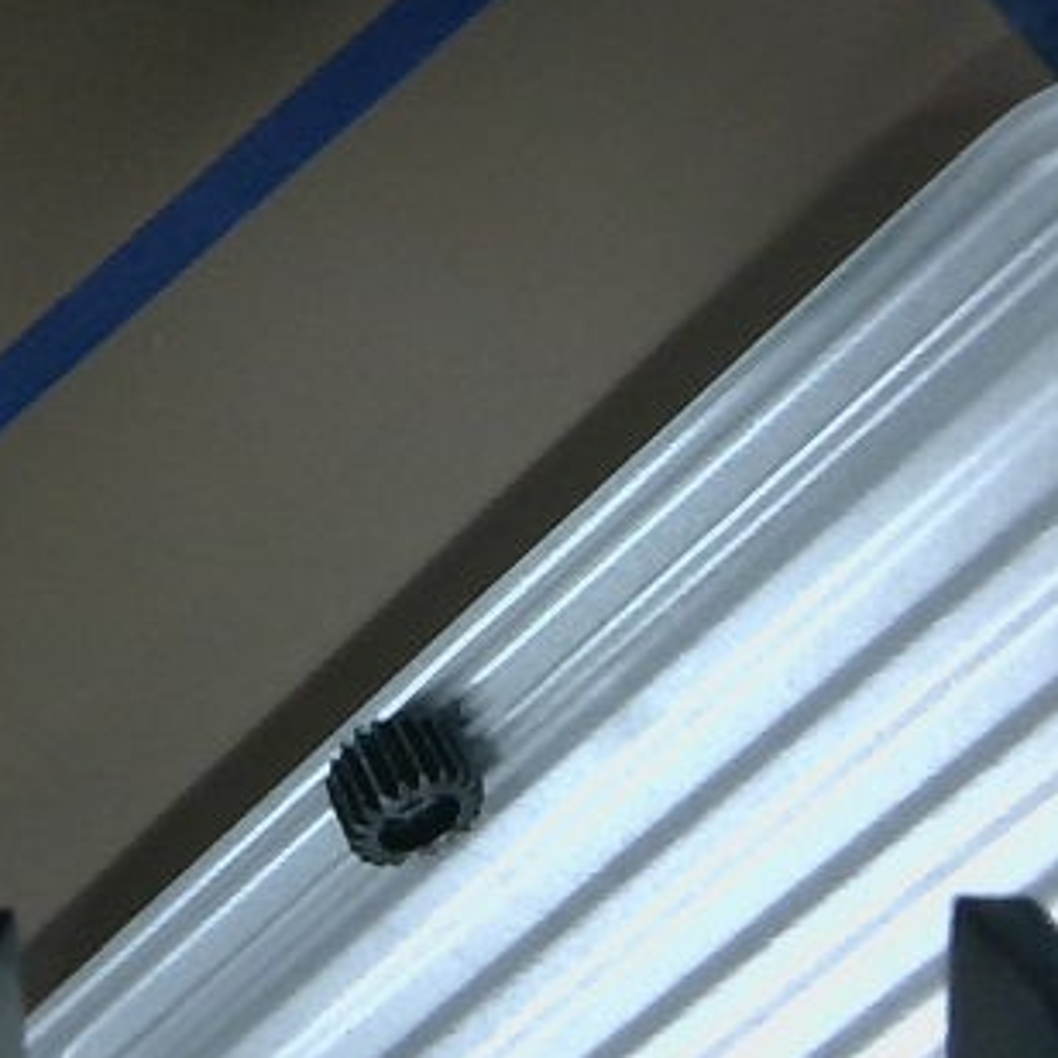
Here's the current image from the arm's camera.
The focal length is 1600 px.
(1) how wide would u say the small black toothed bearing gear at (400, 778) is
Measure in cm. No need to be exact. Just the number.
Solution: 2
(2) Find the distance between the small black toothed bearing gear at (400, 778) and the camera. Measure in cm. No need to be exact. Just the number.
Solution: 23
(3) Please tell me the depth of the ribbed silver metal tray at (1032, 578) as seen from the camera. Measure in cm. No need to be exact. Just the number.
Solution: 22
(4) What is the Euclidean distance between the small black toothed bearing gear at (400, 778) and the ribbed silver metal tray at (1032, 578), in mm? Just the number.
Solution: 94
